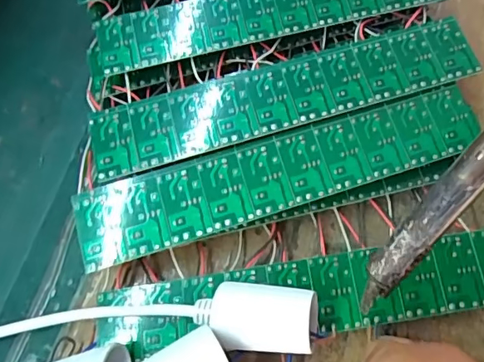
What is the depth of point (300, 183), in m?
0.235
